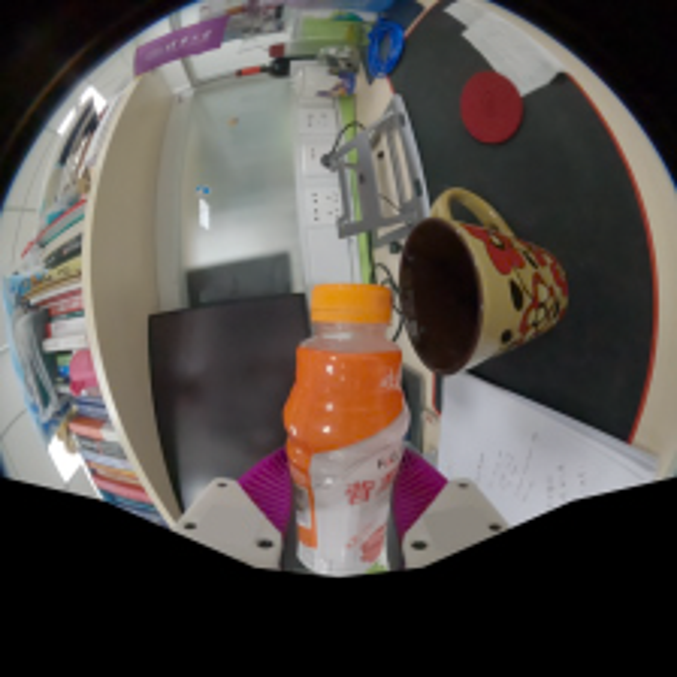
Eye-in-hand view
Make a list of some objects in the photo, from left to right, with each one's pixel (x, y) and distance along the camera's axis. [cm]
- black monitor: [222, 376], 43.2 cm
- yellow floral mug: [466, 294], 17.6 cm

